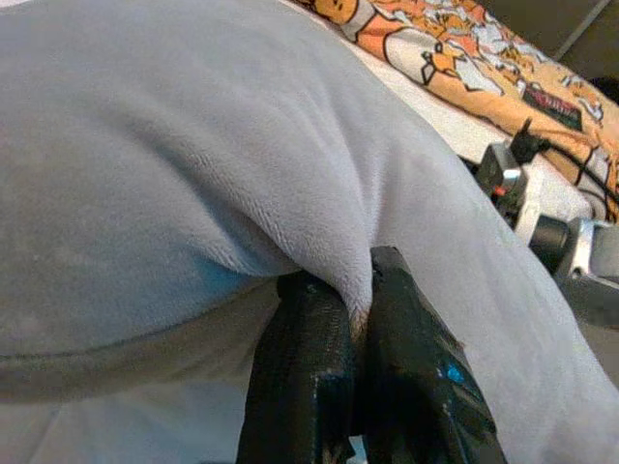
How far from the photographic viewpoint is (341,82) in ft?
0.417

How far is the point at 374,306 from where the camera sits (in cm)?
7.2

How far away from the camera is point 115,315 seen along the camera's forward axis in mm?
75

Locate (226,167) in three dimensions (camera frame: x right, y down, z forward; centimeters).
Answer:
(-1.6, -1.3, 7.4)

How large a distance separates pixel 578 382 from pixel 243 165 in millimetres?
134

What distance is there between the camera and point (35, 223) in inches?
2.71

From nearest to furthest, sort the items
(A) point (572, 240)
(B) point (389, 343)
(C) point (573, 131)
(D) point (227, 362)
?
(B) point (389, 343) → (D) point (227, 362) → (A) point (572, 240) → (C) point (573, 131)

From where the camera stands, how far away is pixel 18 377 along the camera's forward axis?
0.238 feet

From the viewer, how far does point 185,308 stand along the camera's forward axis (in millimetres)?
79

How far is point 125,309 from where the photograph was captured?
75 millimetres

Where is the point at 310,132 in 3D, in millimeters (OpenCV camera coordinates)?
(0, -23, 89)

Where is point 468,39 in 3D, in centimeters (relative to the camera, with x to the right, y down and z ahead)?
(40.6, -51.0, 101.8)

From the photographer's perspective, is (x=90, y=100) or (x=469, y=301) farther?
(x=469, y=301)

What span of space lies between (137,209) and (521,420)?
12.0 cm

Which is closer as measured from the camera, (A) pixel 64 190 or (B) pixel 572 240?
(A) pixel 64 190

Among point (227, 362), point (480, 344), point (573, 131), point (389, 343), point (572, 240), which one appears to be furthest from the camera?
point (573, 131)

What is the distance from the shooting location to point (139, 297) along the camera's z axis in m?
0.075

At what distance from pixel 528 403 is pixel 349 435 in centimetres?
8.2

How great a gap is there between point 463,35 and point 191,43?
1.114 m

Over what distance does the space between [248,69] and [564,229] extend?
273 mm

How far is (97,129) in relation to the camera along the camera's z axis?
7.6cm

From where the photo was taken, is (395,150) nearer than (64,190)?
No

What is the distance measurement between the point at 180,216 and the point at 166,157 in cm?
1.2
